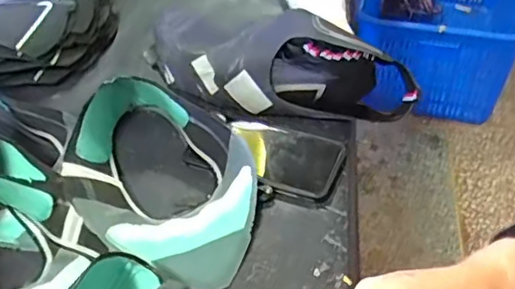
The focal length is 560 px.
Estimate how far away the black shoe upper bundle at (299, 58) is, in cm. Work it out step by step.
Edge pixels: (148, 60), (406, 67)
Real size ≈ 30.0 cm
Size in pixels = √((406 - 148)² + (67 - 60)²) = 258 px
Distance from the camera = focal length · real size / size in pixels = 560 · 30.0 / 258 = 65.1 cm
